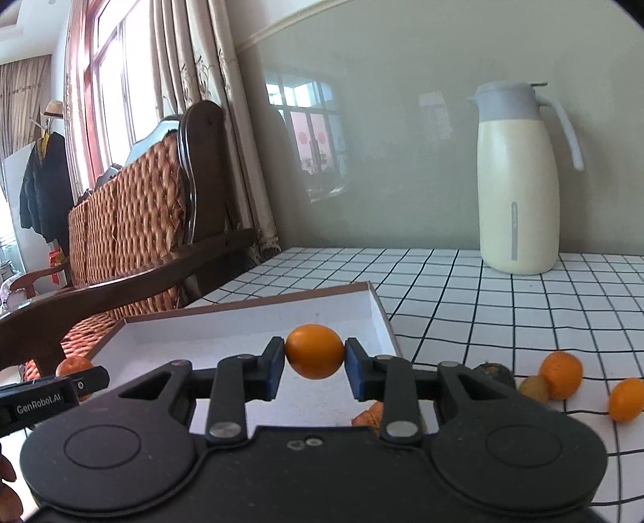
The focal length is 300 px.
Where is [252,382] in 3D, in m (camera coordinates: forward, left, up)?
(0.089, 0.020, -0.035)

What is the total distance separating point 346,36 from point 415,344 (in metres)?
0.590

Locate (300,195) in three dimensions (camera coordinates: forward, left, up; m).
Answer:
(0.681, 0.037, 0.181)

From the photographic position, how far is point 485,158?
346 millimetres

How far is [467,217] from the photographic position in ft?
1.613

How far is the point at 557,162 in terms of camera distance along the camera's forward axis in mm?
355

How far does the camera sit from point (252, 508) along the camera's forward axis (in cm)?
3.6

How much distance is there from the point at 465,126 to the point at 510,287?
294 millimetres

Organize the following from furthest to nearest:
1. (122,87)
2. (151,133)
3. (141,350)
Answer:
1. (122,87)
2. (151,133)
3. (141,350)

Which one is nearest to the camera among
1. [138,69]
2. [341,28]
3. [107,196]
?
[341,28]

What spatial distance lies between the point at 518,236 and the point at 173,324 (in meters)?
0.469

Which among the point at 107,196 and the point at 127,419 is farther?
the point at 107,196

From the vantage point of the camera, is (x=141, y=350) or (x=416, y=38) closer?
(x=141, y=350)

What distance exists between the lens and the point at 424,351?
26.7 cm

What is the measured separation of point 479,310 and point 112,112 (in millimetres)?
1960

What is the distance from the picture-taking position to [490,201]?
357 mm

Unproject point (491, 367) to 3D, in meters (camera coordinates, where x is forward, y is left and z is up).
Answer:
(0.183, -0.128, -0.068)

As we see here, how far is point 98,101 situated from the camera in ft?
4.371

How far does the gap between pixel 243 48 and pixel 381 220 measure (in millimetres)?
574

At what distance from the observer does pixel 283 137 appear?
2.117 feet

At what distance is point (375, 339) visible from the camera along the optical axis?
296 millimetres

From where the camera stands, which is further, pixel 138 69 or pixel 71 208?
pixel 71 208

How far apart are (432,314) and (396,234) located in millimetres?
290
